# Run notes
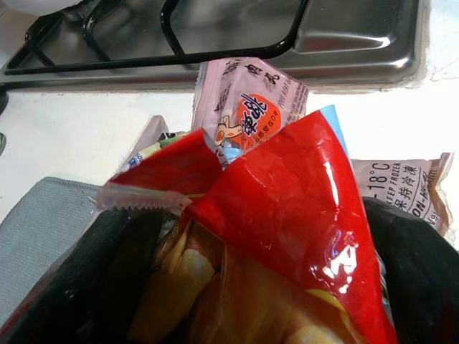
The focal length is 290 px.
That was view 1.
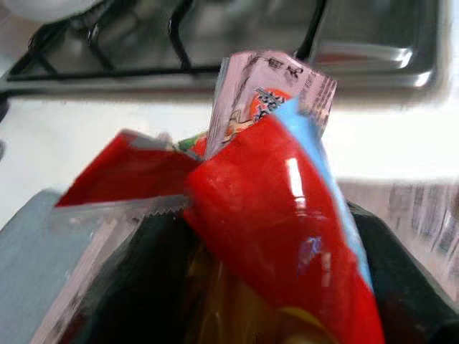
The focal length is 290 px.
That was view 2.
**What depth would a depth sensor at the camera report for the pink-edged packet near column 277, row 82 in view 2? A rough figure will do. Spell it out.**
Nine centimetres

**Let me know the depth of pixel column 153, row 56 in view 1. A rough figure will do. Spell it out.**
Twenty-seven centimetres

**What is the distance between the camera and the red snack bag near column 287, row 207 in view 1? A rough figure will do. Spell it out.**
Six centimetres

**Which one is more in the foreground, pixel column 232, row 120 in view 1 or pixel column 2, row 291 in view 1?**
Pixel column 232, row 120 in view 1

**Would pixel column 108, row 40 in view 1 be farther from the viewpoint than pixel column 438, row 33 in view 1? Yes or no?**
Yes

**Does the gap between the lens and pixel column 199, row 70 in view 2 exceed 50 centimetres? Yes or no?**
No

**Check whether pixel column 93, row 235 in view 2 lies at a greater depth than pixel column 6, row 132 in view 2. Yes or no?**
No

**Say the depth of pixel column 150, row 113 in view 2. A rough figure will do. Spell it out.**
Twenty-four centimetres

